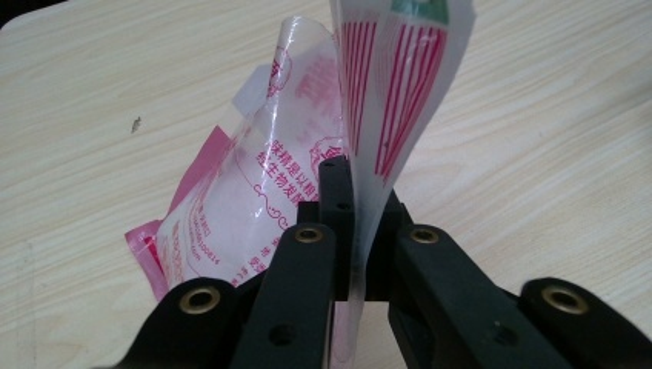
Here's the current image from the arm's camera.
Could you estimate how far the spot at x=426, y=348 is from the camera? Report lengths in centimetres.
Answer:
6.7 cm
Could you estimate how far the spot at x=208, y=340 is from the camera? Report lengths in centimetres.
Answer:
5.1 cm
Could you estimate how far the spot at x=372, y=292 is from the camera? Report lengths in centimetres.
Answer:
8.6 cm
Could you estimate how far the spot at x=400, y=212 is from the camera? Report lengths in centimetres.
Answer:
8.5 cm
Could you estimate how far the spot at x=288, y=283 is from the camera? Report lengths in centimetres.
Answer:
6.1 cm
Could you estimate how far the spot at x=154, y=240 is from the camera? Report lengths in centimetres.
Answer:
19.7 cm
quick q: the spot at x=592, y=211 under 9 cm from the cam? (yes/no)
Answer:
no
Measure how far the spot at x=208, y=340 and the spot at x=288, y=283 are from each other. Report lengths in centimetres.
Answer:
1.6 cm
